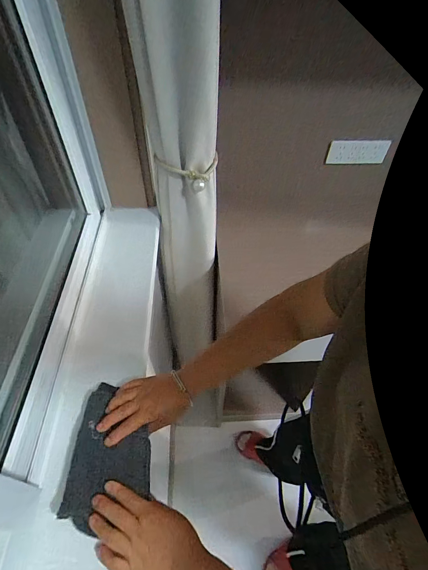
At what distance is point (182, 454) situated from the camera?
123.7 cm

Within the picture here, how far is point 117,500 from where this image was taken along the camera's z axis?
42.0 cm

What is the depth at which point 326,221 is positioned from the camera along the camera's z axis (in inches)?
39.93

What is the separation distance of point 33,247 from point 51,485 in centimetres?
66.7

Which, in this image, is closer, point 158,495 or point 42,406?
point 42,406

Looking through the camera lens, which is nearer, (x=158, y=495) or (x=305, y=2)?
(x=305, y=2)

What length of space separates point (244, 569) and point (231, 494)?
0.708ft

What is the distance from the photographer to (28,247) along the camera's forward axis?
88.0cm

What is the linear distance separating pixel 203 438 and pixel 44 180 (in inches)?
43.62

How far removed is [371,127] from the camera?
0.958 meters

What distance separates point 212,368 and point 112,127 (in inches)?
25.12

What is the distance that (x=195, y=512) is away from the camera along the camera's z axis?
3.761ft

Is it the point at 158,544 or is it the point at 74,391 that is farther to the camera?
the point at 74,391

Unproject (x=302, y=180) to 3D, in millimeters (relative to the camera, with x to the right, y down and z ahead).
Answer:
(300, -356, 1028)

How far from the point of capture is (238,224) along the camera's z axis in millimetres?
1003

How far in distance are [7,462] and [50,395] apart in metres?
0.103

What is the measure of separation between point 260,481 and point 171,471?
35.3 centimetres

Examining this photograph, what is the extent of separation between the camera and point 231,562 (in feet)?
3.412

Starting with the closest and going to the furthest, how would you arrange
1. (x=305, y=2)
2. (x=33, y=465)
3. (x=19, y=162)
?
(x=33, y=465)
(x=305, y=2)
(x=19, y=162)

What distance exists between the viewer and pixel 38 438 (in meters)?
0.468

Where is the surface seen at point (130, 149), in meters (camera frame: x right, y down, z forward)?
(-0.226, -0.365, 0.816)

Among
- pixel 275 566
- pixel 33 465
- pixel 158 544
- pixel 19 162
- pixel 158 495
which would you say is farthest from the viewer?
pixel 158 495

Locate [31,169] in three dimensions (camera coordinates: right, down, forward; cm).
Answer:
(-47.2, -30.0, 78.2)
